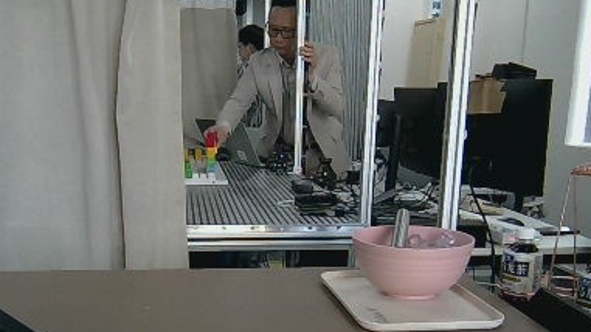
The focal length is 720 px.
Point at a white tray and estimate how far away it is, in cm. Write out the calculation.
Pixel: (455, 311)
Opposite edges: (337, 296), (501, 319)
Apparent span = √((501 − 337)² + (319 − 296)²) = 166 px
Actual span ≈ 25.4 cm
Distance = focal length × actual span / apparent span = 720 × 25.4 / 166 = 110.2 cm
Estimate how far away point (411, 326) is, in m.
1.030
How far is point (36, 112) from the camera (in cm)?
186.6
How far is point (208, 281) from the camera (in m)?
1.286
